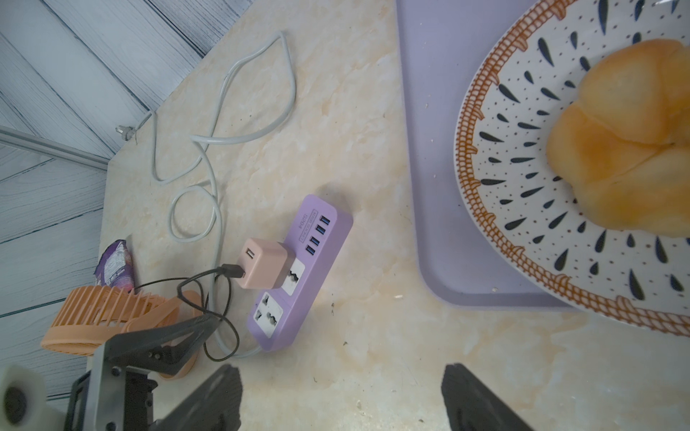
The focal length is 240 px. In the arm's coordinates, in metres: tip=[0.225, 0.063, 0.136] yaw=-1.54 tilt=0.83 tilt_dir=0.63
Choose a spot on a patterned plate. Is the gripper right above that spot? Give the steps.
Patterned plate: pixel (621, 274)
Where the gripper would land: (424, 317)
Offset right in the picture ≈ 0.116 m
Offset up in the picture ≈ 0.033 m
Picture right, in the arm's axes = (cos(yaw), sin(yaw)) = (cos(-1.54), sin(-1.54)) = (0.031, -1.000)
Picture up, in the arm's axes = (-sin(yaw), cos(yaw)) = (1.000, 0.031)
Move = offset right × picture right + offset up × picture up = 0.116 × (0.031, -1.000) + 0.033 × (1.000, 0.031) = (0.037, -0.115) m
Target = tip + move = (0.225, 0.063) + (0.037, -0.115) = (0.262, -0.052) m
Length of the move = √(0.037² + (-0.115)²) = 0.121 m
Lined up (within 0.02 m)? 0.121 ≥ 0.02, so no
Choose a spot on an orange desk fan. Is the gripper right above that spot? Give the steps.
Orange desk fan: pixel (101, 311)
Where the gripper would land: (424, 317)
Offset right in the picture ≈ -0.342 m
Offset up in the picture ≈ -0.010 m, ignoring height (the point only appears above the landing spot because of the viewpoint)
Picture right, in the arm's axes = (cos(yaw), sin(yaw)) = (cos(-1.54), sin(-1.54)) = (0.031, -1.000)
Picture up, in the arm's axes = (-sin(yaw), cos(yaw)) = (1.000, 0.031)
Move = offset right × picture right + offset up × picture up = -0.342 × (0.031, -1.000) + (-0.010) × (1.000, 0.031) = (-0.021, 0.342) m
Target = tip + move = (0.225, 0.063) + (-0.021, 0.342) = (0.204, 0.405) m
Length of the move = √((-0.021)² + 0.342²) = 0.343 m
Lined up (within 0.02 m)? 0.343 ≥ 0.02, so no
